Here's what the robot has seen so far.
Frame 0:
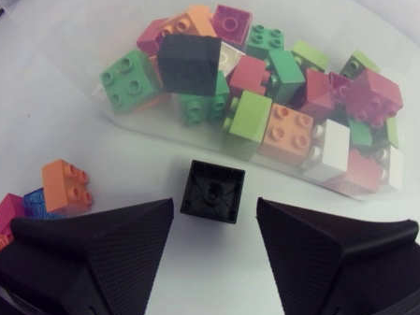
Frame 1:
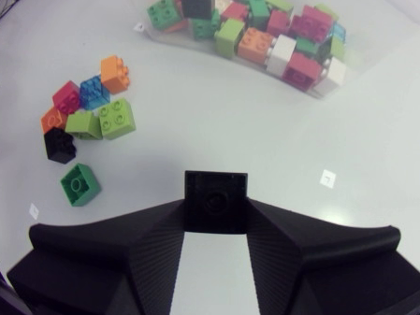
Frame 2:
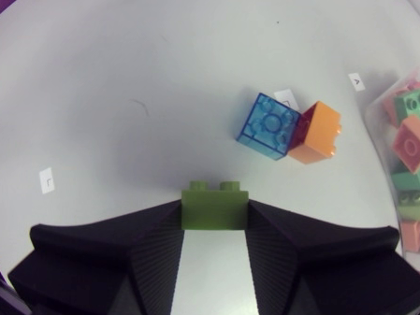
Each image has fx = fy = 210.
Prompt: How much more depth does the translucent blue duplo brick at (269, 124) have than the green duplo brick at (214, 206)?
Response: about 2.8 centimetres

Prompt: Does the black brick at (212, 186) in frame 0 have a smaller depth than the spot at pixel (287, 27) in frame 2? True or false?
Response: true

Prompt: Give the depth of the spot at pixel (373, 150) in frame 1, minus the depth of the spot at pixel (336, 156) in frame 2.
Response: 4.8 centimetres

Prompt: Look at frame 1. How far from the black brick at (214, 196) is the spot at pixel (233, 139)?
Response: about 10.7 centimetres

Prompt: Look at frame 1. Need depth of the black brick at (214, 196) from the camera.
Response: about 10.3 centimetres

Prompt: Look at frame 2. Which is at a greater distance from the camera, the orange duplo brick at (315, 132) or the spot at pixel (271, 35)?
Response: the spot at pixel (271, 35)

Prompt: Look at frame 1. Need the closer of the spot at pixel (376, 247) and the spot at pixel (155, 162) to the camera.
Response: the spot at pixel (376, 247)

